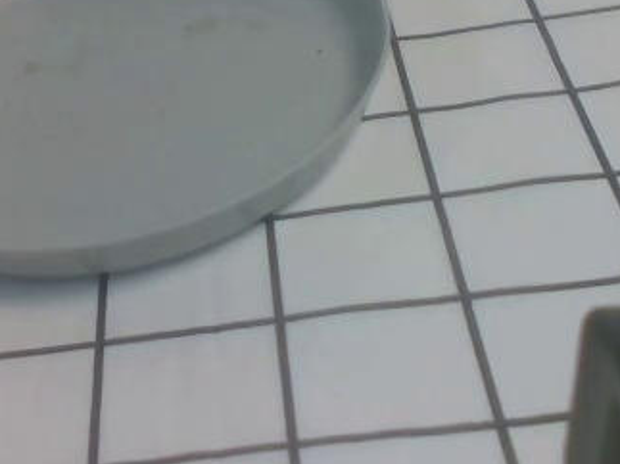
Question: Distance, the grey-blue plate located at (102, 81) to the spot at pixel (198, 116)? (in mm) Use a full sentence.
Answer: From the grey-blue plate located at (102, 81) to the spot at pixel (198, 116) it is 42 mm.

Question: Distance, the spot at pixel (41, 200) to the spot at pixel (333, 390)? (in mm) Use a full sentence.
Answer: From the spot at pixel (41, 200) to the spot at pixel (333, 390) it is 116 mm.

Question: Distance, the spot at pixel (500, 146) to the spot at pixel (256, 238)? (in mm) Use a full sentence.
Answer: From the spot at pixel (500, 146) to the spot at pixel (256, 238) it is 80 mm.

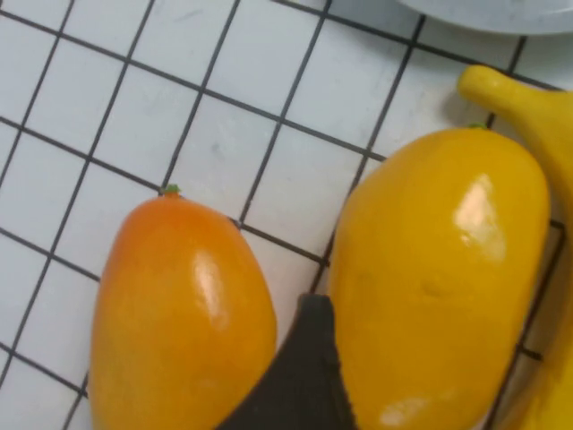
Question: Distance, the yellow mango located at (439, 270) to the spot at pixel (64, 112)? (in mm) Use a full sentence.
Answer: From the yellow mango located at (439, 270) to the spot at pixel (64, 112) it is 197 mm.

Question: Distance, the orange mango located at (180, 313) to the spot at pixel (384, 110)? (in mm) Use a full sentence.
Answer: From the orange mango located at (180, 313) to the spot at pixel (384, 110) it is 117 mm.

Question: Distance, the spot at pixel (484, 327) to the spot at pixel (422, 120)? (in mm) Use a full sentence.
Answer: From the spot at pixel (484, 327) to the spot at pixel (422, 120) it is 98 mm.

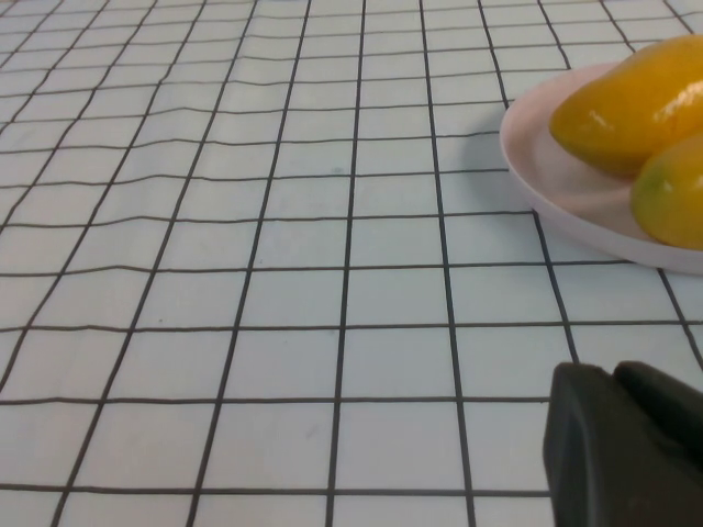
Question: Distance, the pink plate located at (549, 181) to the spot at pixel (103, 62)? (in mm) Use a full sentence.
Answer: From the pink plate located at (549, 181) to the spot at pixel (103, 62) it is 365 mm.

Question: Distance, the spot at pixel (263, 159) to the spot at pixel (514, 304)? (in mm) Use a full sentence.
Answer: From the spot at pixel (263, 159) to the spot at pixel (514, 304) it is 185 mm.

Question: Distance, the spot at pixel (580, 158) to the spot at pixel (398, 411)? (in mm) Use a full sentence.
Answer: From the spot at pixel (580, 158) to the spot at pixel (398, 411) it is 174 mm.

